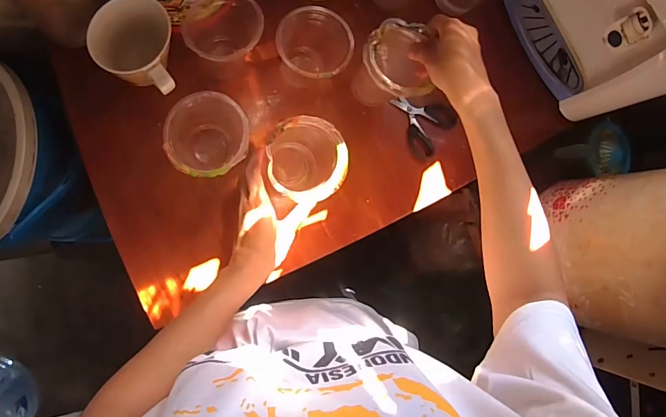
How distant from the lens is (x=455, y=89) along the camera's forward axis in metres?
0.400

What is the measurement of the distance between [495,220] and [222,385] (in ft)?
0.932

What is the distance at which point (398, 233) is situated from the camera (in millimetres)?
1160

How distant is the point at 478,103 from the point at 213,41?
0.348 meters

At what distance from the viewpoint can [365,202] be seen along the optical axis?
0.587 m

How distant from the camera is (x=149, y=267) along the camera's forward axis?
51.1 cm

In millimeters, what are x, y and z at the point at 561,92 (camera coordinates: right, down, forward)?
(391, -186, 630)

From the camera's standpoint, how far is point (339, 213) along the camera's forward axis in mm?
575

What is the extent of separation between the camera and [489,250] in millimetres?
406

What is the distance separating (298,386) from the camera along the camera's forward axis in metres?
0.299

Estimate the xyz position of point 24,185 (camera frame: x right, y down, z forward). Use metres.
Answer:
(-0.404, -0.025, 0.456)

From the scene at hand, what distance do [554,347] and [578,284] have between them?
0.968 feet

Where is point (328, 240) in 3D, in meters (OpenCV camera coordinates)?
(-0.006, 0.042, 0.573)

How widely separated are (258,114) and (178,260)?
0.711 feet

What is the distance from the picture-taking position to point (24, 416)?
1.002m

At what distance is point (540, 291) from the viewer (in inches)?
14.10

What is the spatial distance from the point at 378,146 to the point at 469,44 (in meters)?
0.219
